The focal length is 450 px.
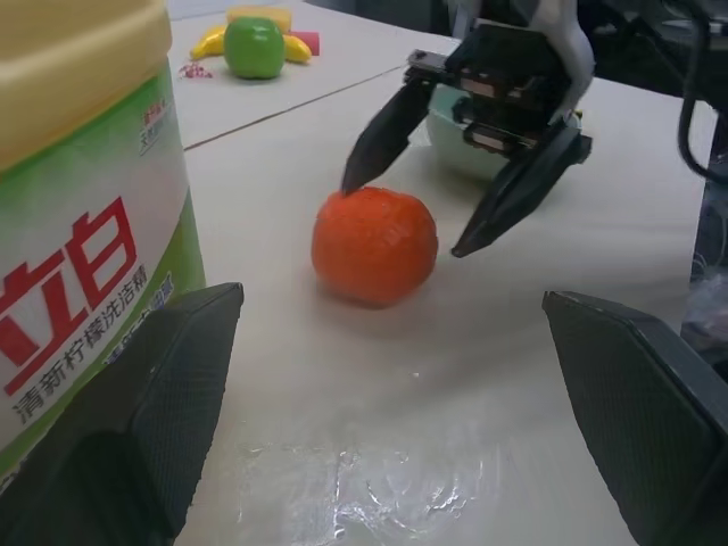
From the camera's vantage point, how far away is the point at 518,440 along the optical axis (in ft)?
0.651

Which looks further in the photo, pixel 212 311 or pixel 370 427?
pixel 370 427

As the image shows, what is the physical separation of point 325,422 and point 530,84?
0.171 m

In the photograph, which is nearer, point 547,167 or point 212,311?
point 212,311

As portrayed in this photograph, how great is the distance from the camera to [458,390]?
217 mm

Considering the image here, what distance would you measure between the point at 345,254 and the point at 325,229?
0.017 metres

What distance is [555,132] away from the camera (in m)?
0.196

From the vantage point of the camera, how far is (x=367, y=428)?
19.8cm

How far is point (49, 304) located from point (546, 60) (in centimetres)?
19.3

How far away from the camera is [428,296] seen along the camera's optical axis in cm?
26.6

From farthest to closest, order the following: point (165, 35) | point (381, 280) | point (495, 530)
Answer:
point (381, 280) → point (495, 530) → point (165, 35)

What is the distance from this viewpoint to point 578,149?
0.202 metres

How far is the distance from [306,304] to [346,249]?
0.144ft

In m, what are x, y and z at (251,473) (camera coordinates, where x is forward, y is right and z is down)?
(0.177, -0.044, 0.079)

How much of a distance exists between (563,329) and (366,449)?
12.2 centimetres

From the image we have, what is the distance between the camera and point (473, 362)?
0.761 feet

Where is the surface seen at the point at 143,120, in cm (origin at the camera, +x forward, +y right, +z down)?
(10.7, -5.3, -3.8)

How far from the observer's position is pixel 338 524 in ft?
0.545

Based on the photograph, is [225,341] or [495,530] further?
[495,530]

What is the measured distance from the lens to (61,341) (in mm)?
93

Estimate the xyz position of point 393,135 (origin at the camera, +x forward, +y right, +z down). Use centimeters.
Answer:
(24.6, 1.6, -7.6)

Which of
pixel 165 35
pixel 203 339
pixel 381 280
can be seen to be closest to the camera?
pixel 203 339

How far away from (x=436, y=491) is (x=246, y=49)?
48.8 cm
